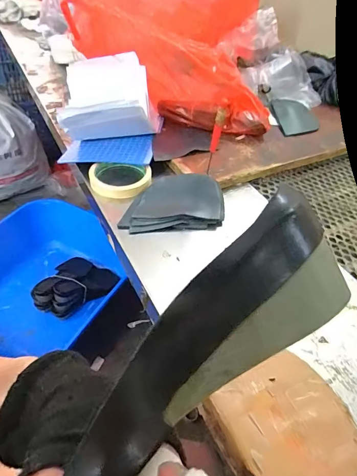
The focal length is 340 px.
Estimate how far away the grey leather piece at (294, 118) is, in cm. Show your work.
Opposite edges: (270, 102), (318, 129)
Actual size ≈ 11.1 cm
Size in the image = √((318 - 270)² + (129 - 102)²) = 55 px
Depth = focal length · actual size / size in the image = 340 · 11.1 / 55 = 68.6 cm
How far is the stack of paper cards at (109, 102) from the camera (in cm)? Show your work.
Opposite edges: (56, 118), (161, 119)
Actual size ≈ 16.9 cm
Size in the image = √((161 - 56)² + (119 - 118)²) = 105 px
Depth = focal length · actual size / size in the image = 340 · 16.9 / 105 = 54.7 cm
